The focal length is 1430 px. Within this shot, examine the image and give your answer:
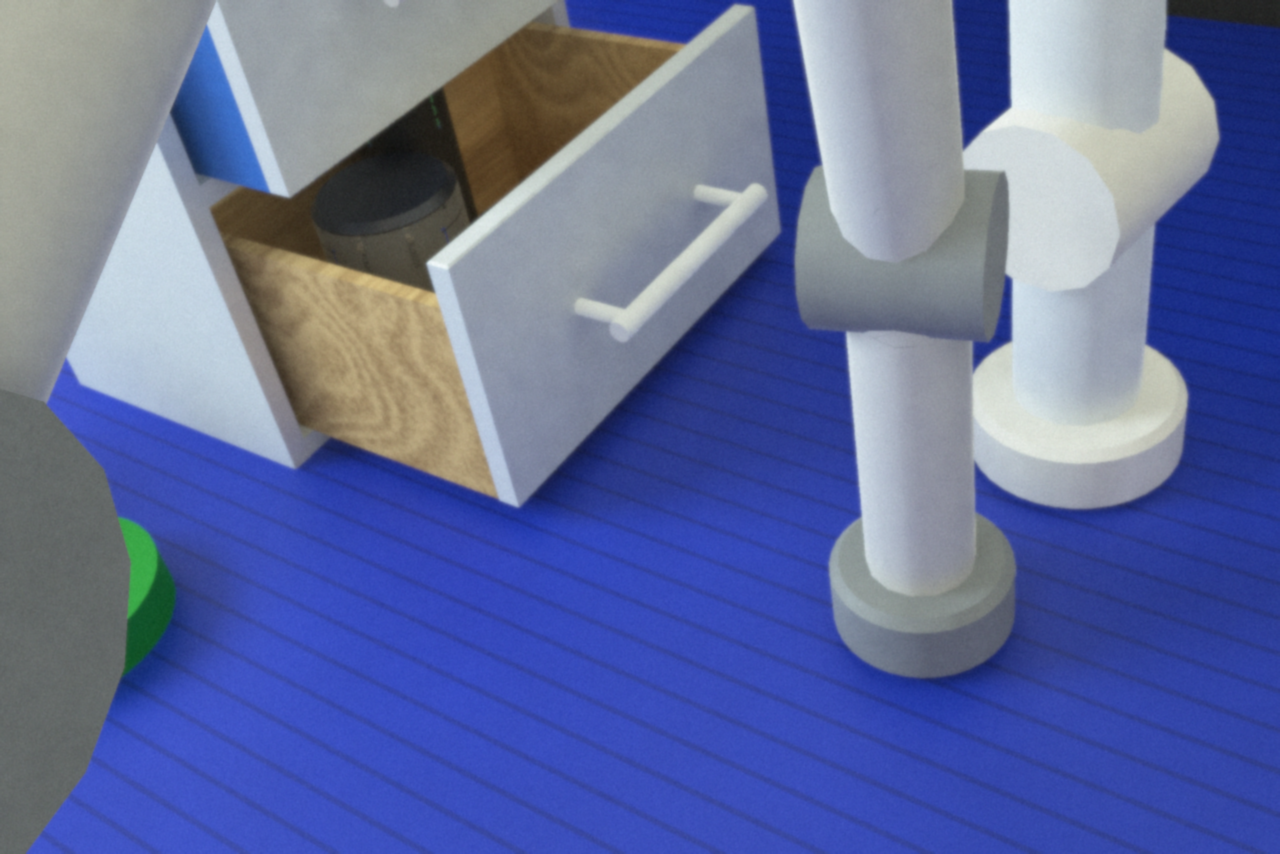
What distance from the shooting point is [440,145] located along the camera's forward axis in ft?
2.49

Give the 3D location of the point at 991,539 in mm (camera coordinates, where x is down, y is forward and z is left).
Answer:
(46, 585, -143)

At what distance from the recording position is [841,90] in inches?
16.21

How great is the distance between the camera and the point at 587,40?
0.80 meters

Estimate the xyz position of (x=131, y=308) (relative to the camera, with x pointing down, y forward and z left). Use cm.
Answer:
(-6.1, 74.3, 26.4)

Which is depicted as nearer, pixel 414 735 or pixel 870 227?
pixel 870 227

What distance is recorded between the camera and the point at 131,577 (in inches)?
26.37

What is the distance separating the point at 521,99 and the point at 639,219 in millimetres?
202

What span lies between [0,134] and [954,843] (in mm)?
453

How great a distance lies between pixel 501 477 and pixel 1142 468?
0.942 ft

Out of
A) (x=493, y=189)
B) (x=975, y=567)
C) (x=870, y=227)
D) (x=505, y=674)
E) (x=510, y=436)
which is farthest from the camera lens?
(x=493, y=189)

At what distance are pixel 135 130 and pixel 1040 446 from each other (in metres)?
0.52

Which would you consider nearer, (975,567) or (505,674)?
(975,567)

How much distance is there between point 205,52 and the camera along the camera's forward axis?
59.9 centimetres

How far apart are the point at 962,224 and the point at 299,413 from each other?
16.24 inches

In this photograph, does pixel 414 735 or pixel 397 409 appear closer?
pixel 414 735

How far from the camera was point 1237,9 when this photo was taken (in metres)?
0.97

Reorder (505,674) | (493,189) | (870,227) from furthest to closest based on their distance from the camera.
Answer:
(493,189) → (505,674) → (870,227)

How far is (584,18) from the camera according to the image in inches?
44.18

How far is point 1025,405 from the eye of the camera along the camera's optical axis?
64.1 cm

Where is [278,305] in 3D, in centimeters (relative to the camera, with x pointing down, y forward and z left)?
(-5.9, 69.5, 17.5)

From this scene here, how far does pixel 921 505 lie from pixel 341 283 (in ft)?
0.93

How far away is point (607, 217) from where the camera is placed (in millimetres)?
677
